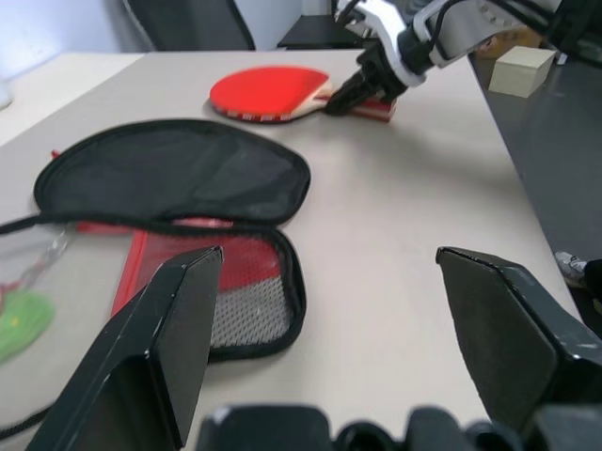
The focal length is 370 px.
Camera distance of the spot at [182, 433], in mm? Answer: 68 mm
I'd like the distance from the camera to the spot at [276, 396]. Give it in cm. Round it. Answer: 20 cm
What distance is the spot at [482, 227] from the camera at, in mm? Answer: 294 mm
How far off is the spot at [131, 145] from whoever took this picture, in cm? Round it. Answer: 43 cm
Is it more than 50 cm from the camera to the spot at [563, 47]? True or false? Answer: false
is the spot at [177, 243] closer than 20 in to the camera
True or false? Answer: true
